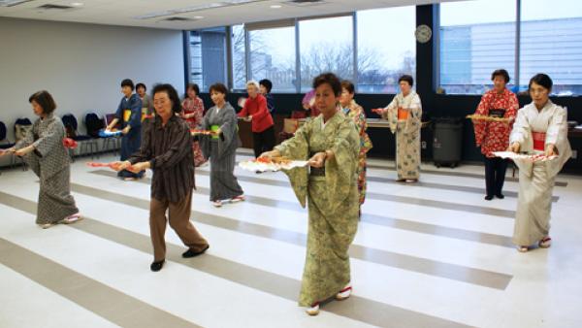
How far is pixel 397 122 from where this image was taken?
810 cm

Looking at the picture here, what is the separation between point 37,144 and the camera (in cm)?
585

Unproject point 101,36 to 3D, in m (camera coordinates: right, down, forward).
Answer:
(-3.93, -2.65, 11.76)

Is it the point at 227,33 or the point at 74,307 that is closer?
the point at 74,307

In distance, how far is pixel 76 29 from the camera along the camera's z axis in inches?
445

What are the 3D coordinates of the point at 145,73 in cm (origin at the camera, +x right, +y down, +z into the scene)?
(-325, -203, 1270)

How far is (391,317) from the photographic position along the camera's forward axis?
3.73 m

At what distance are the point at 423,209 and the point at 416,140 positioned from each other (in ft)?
5.92

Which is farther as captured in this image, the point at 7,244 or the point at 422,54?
the point at 422,54

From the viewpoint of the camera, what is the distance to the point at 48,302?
4.19 m

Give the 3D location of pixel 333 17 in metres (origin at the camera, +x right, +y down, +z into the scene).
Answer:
(0.82, -2.84, 11.02)

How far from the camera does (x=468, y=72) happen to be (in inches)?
380

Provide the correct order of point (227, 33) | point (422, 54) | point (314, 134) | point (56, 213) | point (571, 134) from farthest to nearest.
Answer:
1. point (227, 33)
2. point (422, 54)
3. point (571, 134)
4. point (56, 213)
5. point (314, 134)

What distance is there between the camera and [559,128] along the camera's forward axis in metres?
4.80

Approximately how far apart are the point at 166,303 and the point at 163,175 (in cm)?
106

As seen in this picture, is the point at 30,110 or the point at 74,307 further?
the point at 30,110

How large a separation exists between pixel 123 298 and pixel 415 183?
490 cm

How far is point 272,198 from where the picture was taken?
7.34 m

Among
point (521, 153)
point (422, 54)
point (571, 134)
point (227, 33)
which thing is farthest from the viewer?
point (227, 33)

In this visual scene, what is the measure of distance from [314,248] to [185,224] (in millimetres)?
1550

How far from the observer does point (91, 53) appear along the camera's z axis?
11609 mm

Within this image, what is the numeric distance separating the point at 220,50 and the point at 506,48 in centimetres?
652

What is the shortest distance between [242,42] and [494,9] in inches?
221
